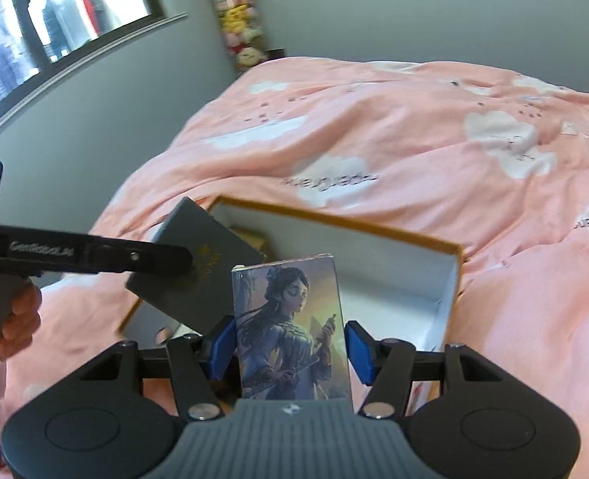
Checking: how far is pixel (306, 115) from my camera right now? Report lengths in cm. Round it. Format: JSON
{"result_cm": 56}
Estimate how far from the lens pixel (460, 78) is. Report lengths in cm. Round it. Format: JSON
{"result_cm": 66}
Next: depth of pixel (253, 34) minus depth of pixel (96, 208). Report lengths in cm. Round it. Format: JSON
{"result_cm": 39}
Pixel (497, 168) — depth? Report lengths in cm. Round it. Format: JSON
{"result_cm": 39}
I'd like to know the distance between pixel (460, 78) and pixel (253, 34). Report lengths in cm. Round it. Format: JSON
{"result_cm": 160}
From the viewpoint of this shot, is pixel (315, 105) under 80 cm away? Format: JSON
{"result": true}
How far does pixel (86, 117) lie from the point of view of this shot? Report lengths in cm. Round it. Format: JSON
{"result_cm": 112}
